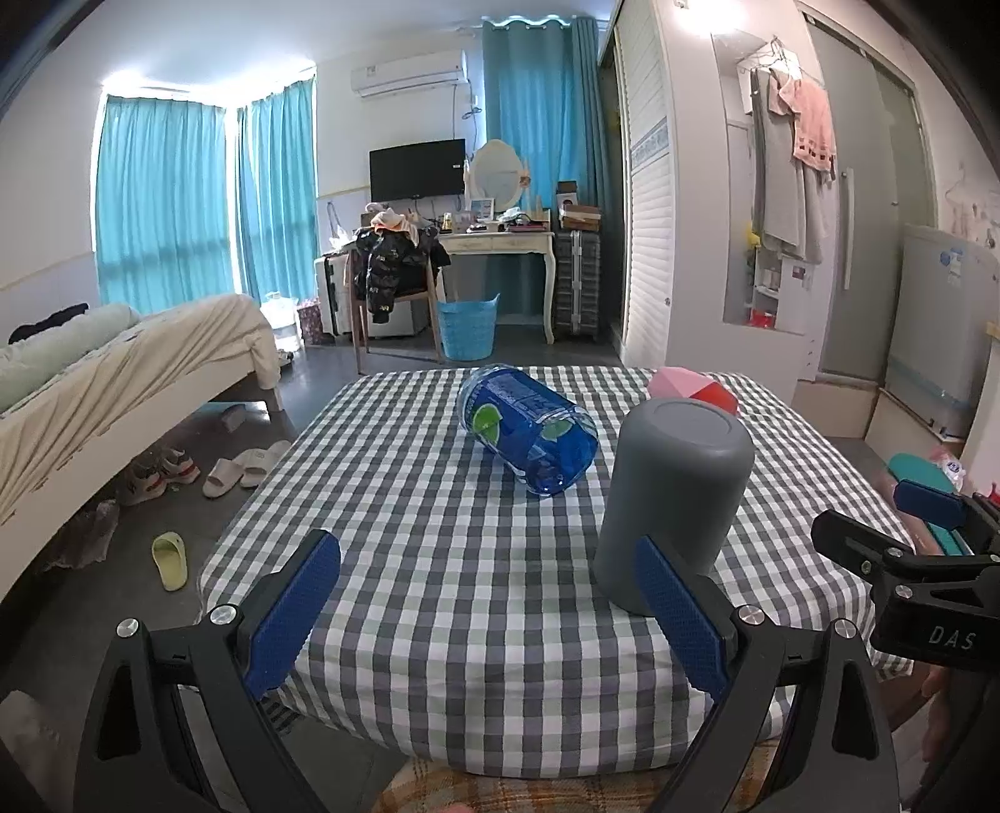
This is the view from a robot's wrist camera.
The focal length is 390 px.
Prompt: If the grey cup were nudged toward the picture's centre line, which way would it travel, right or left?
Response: left

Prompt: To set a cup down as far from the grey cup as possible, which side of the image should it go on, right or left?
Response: left

